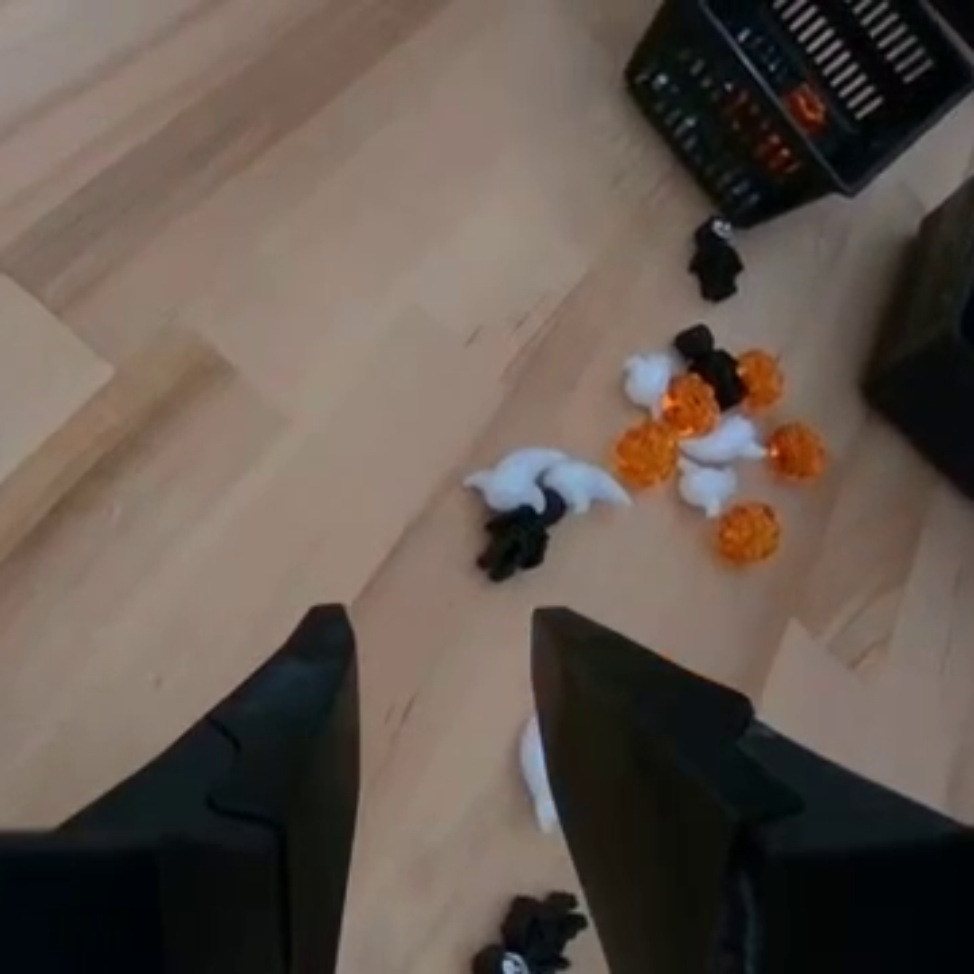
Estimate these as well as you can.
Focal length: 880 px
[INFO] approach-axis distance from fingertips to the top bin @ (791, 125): 26.2 cm
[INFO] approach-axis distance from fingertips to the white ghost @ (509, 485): 16.5 cm
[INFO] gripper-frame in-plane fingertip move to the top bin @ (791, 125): right by 14.5 cm; up by 7.4 cm
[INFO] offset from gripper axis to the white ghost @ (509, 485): right by 3.0 cm; down by 3.6 cm
